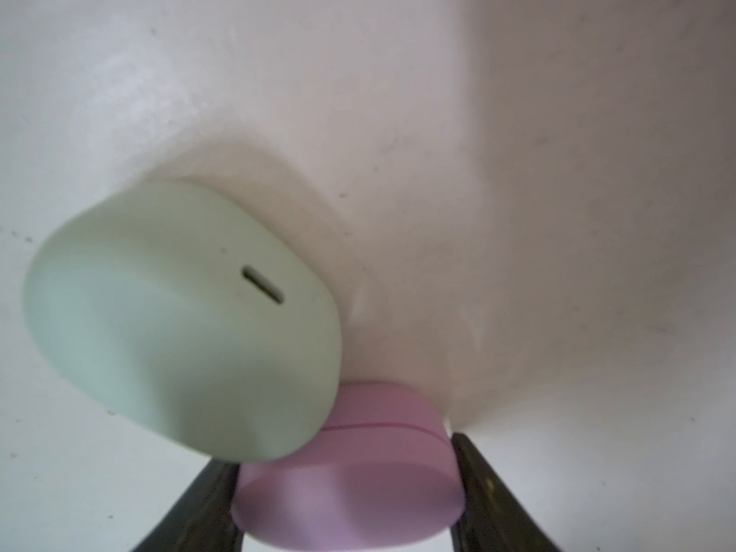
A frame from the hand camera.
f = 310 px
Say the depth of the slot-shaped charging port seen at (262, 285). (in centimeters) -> The camera is 5.6 centimeters from the slot-shaped charging port seen at (262, 285).
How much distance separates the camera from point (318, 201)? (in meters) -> 0.066 meters or so.
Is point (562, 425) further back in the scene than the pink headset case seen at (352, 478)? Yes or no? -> Yes
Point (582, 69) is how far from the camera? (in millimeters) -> Point (582, 69) sits about 59 millimeters away.
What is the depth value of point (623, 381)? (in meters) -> 0.098 meters.
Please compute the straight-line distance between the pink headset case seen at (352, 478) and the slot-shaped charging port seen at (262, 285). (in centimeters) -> They're about 4.5 centimeters apart.
